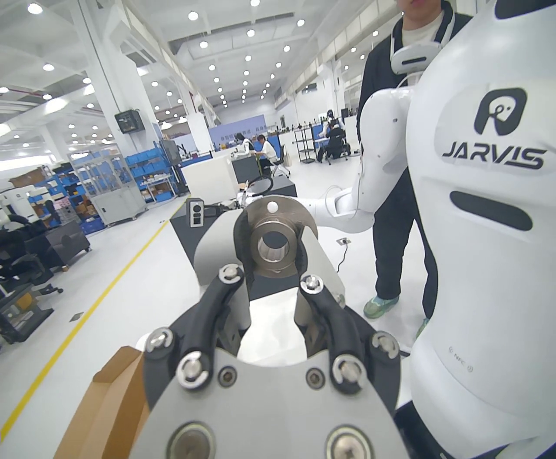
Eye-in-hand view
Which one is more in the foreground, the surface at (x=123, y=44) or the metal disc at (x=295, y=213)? Of the surface at (x=123, y=44) and the metal disc at (x=295, y=213), nearest the camera position is the metal disc at (x=295, y=213).
